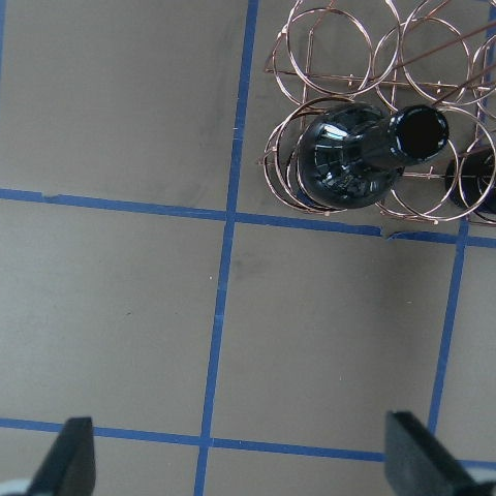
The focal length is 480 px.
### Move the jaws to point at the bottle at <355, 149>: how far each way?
3.1 in to the right, 4.1 in up.

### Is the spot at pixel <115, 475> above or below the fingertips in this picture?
Below.

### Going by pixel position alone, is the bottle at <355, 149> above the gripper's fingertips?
Yes.

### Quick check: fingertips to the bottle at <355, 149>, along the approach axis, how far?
About 5.1 in.

